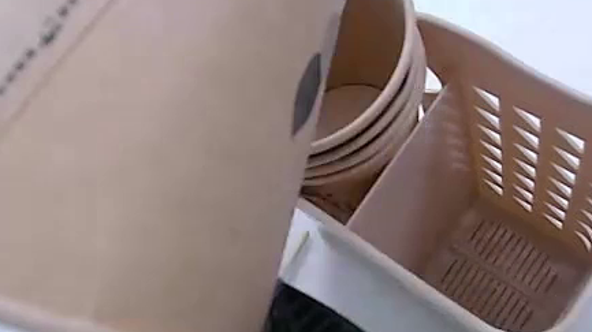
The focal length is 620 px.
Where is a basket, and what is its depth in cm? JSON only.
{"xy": [505, 211], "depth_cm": 30.8}
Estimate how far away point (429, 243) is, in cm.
30.4
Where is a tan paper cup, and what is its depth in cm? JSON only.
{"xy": [378, 29], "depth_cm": 22.3}
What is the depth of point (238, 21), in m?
0.139
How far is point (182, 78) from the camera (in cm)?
13.1
